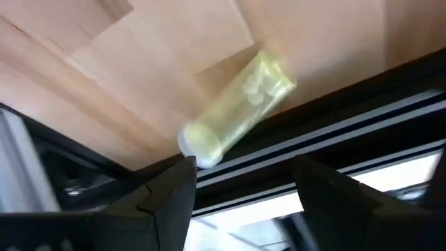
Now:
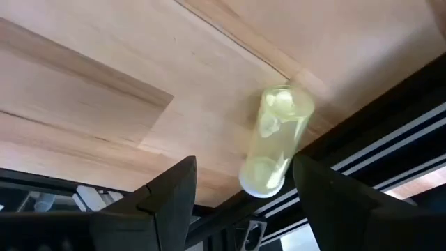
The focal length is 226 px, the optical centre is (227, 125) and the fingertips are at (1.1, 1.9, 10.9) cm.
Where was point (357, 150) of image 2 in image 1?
[296, 135]
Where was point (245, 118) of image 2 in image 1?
[200, 70]
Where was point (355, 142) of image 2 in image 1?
[295, 129]
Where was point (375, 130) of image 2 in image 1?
[314, 123]
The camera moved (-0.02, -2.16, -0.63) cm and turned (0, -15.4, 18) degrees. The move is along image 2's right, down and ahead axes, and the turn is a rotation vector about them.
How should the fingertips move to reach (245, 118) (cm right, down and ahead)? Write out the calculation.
In image 1: (200, 70)
Lens distortion: small
Corrected for the turn = (200, 70) rotated by (0, 15.4, -18) degrees = (244, 72)
Parallax in y = 72 - 118 = -46 px
Pixels from centre = 72 - 125 = -53 px
Depth = (focal length * move down - pixels from centre * move ahead) / parallax = (226 * (-2.16) - (-53) * (-0.63)) / (-46) = (-488.16 - 33.39) / (-46) = -521.55 / (-46) = 11.3 cm
Right of the camera = (x - centre x) * depth / focal length = (245 - 227) * 11.3 / 226 = 0.9 cm
Down from the camera = (y - centre y) * depth / focal length = (118 - 125) * 11.3 / 226 = -0.4 cm
Offset = (right, down, depth) - fingertips = (0.9, -0.4, 11.3) - (1.1, 1.9, 10.9) = (-0.2, -2.3, 0.4) cm
Would closing now pinch that exact spot? no
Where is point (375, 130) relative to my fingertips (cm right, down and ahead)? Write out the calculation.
In image 1: (314, 123)
Lens distortion: small
Corrected for the turn = (314, 123) rotated by (0, 15.4, -18) degrees = (387, 81)
Parallax in y = 81 - 130 = -49 px
Pixels from centre = 81 - 125 = -44 px
Depth = (focal length * move down - pixels from centre * move ahead) / parallax = (226 * (-2.16) - (-44) * (-0.63)) / (-49) = (-488.16 - 27.72) / (-49) = -515.88 / (-49) = 10.5 cm
Right of the camera = (x - centre x) * depth / focal length = (375 - 227) * 10.5 / 226 = 6.9 cm
Down from the camera = (y - centre y) * depth / focal length = (130 - 125) * 10.5 / 226 = 0.2 cm
Offset = (right, down, depth) - fingertips = (6.9, 0.2, 10.5) - (1.1, 1.9, 10.9) = (5.8, -1.7, -0.4) cm
Would closing now pinch that exact spot? no
